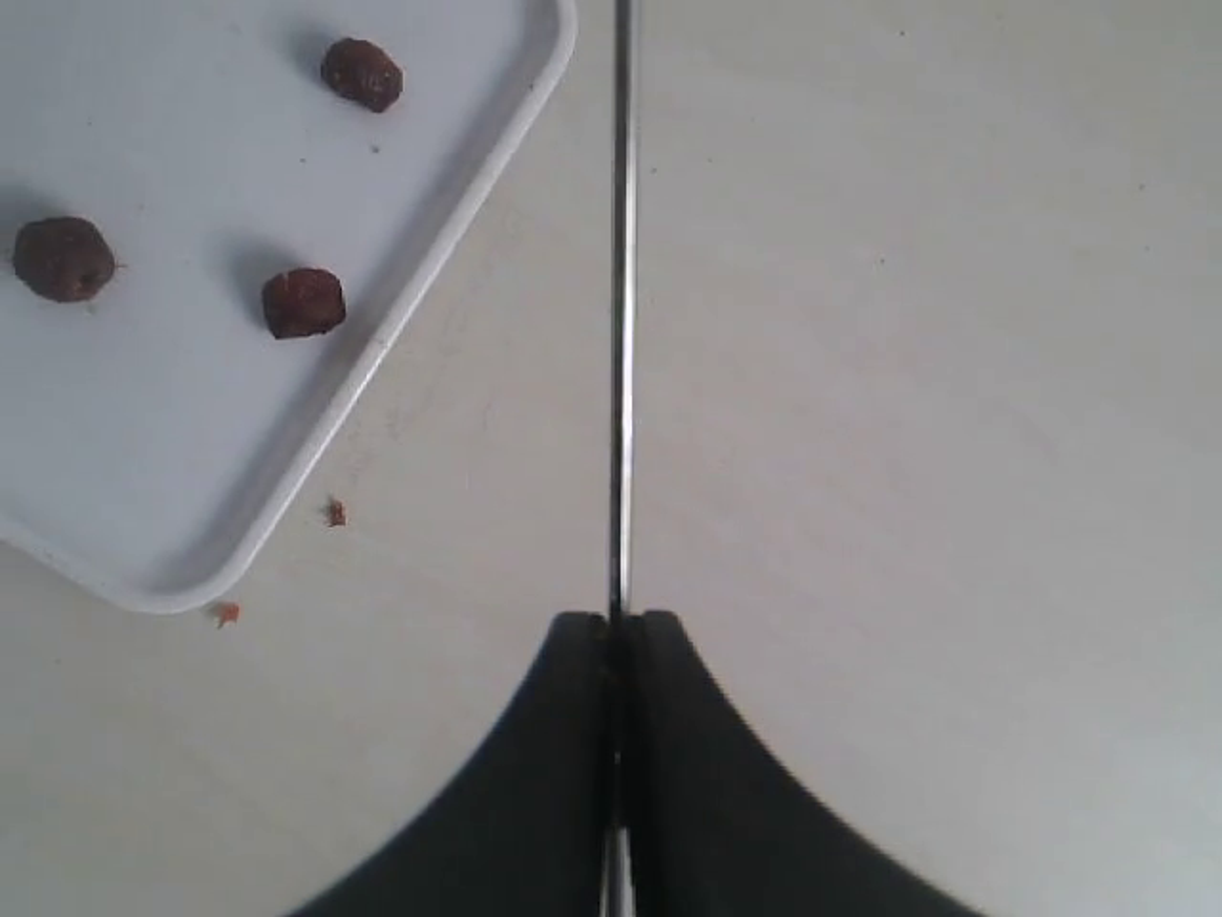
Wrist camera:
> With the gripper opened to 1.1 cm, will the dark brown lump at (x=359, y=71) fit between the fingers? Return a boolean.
false
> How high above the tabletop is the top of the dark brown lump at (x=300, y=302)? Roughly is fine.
2 cm
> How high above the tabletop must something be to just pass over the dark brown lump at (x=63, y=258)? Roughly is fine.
2 cm
